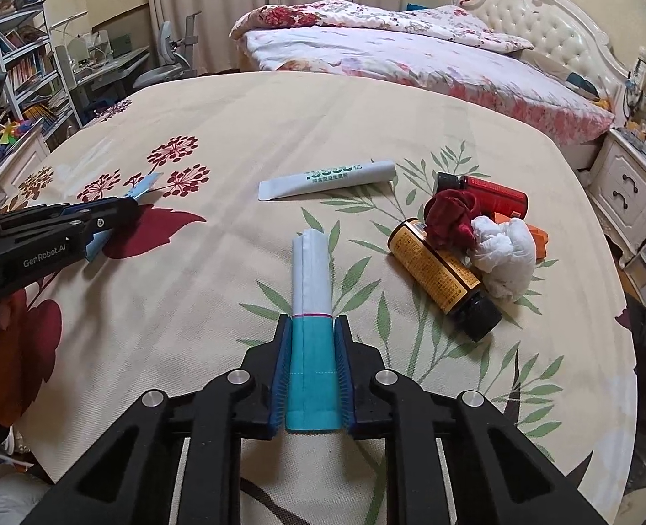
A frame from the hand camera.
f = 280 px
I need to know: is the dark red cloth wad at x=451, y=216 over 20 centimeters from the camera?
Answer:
No
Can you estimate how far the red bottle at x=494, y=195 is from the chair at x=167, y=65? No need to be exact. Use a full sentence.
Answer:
The distance from the chair at x=167, y=65 to the red bottle at x=494, y=195 is 245 centimeters.
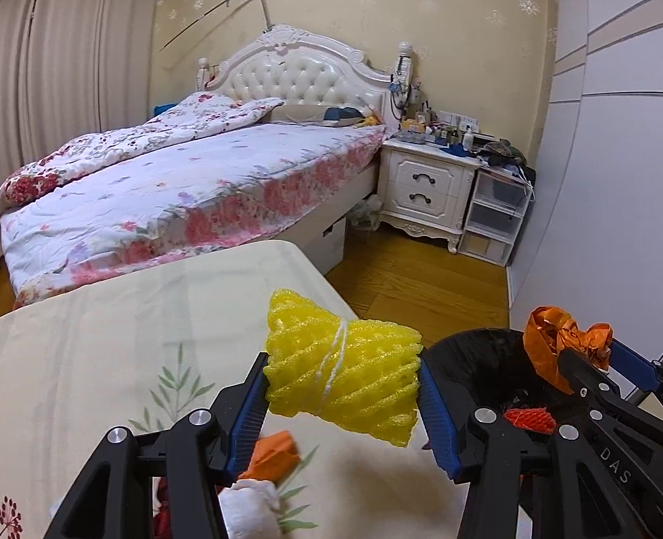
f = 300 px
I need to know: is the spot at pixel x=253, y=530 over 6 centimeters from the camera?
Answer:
Yes
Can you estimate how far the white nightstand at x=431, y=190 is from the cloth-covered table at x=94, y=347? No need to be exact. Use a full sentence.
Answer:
The distance from the cloth-covered table at x=94, y=347 to the white nightstand at x=431, y=190 is 161 centimeters.
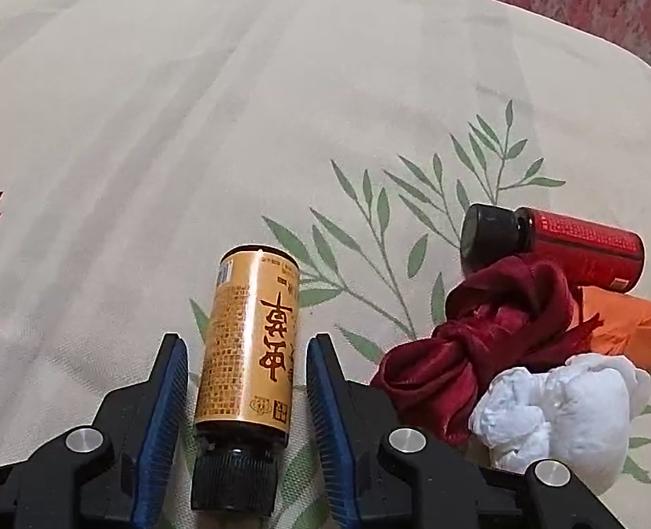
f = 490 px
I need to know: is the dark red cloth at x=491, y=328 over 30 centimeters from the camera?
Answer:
No
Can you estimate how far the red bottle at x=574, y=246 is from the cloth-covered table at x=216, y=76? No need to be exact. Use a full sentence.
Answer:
The distance from the cloth-covered table at x=216, y=76 to the red bottle at x=574, y=246 is 17 centimeters.
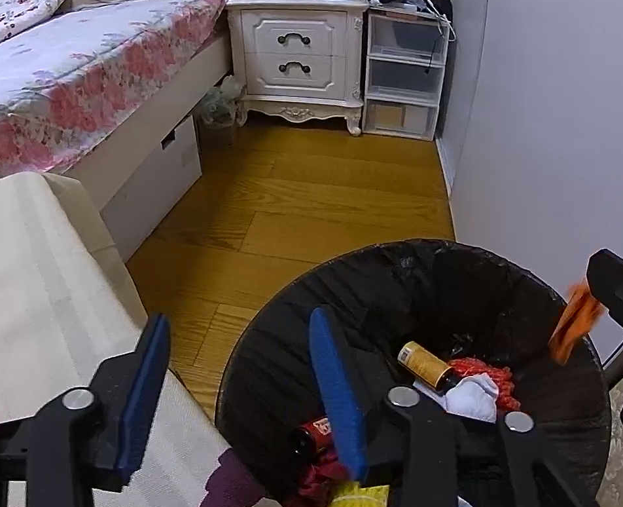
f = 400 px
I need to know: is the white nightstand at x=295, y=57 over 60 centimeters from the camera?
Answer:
Yes
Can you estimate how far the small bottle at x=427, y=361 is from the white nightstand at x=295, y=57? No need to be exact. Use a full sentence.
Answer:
The distance from the white nightstand at x=295, y=57 to the small bottle at x=427, y=361 is 138 centimeters.
